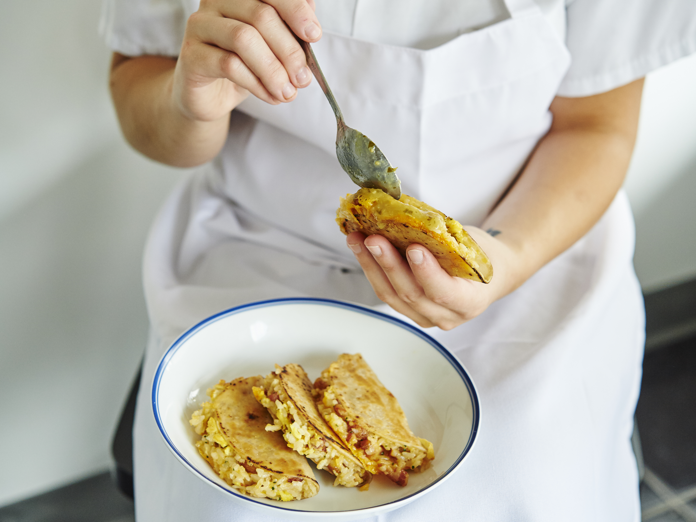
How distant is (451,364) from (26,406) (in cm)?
110

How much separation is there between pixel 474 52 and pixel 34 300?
1.04 meters

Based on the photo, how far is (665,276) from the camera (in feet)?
6.70

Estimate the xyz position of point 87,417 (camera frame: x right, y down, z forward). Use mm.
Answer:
(-659, 397, 1460)

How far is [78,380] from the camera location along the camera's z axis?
1.40 metres

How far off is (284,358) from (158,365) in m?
0.17

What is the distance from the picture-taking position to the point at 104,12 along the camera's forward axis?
3.11ft

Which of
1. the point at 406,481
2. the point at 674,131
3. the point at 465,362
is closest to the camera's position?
the point at 406,481

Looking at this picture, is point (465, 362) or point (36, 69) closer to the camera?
point (465, 362)

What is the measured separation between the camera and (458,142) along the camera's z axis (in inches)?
33.5

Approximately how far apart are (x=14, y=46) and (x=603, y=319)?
44.2 inches

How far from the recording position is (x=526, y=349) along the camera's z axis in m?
0.79

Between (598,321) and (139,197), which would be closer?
(598,321)

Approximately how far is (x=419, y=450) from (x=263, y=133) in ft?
1.84

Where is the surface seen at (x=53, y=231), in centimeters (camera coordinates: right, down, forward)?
(-62, -6, 122)

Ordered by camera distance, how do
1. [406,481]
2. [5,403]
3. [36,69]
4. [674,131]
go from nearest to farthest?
[406,481], [36,69], [5,403], [674,131]

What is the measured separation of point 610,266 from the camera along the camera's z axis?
894 millimetres

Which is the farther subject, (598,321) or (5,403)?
(5,403)

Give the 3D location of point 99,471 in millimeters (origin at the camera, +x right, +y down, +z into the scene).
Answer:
(-665, 561, 1542)

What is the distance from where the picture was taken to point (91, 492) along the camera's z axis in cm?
151

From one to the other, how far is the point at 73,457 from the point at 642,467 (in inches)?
52.9

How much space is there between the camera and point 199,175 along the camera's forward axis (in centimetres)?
110

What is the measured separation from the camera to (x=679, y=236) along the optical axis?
6.51ft
